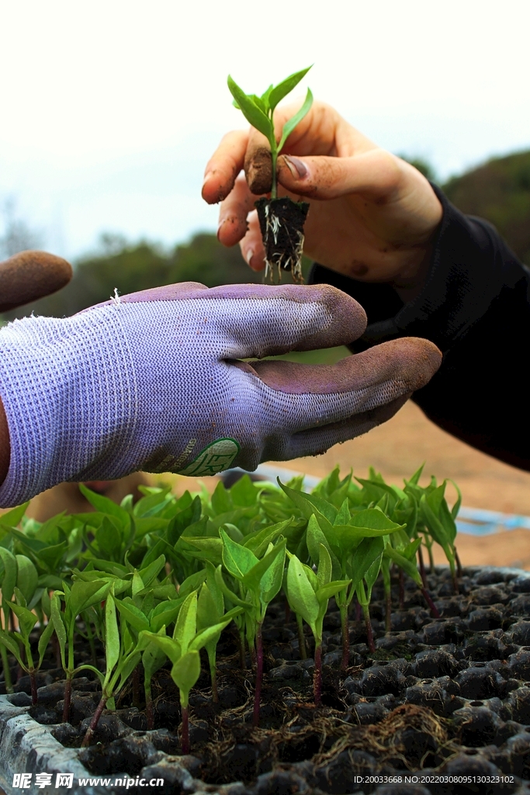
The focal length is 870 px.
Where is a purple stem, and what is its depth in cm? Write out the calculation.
Pixel: (258, 675)
Edge pixels: (257, 725), (260, 622)
Size in the image = √((260 - 257)² + (725 - 622)²) = 103 px
Real size ≈ 4.8 cm
Depth = focal length · real size / size in the image = 870 · 4.8 / 103 = 40.5 cm
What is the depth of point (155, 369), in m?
0.44
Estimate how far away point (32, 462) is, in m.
0.42
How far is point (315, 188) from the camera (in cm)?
52.9
